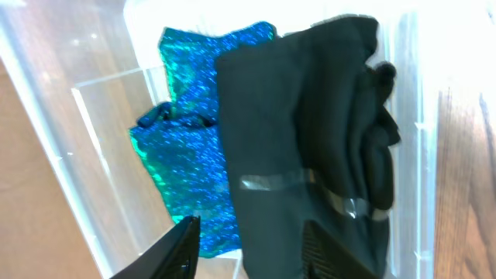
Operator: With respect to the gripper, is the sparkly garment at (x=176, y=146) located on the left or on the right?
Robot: left
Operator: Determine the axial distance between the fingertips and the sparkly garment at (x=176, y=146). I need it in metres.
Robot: 0.138
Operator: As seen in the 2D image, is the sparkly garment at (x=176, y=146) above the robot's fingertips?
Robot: yes
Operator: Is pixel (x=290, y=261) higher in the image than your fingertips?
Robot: no
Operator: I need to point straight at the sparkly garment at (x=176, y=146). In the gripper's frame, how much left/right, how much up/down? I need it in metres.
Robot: 0.068 left; 0.036 down
